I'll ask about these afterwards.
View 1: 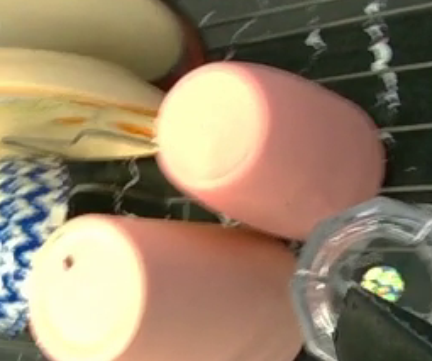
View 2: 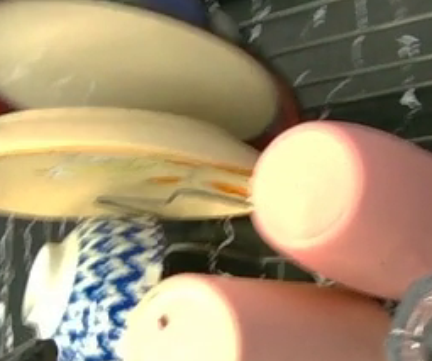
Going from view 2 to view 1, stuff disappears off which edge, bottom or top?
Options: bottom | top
top
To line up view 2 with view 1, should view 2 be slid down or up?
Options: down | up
up
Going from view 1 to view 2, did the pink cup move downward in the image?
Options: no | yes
yes
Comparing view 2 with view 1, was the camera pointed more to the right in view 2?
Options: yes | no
no
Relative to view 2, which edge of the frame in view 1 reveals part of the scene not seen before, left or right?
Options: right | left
right
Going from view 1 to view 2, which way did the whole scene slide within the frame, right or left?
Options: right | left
right
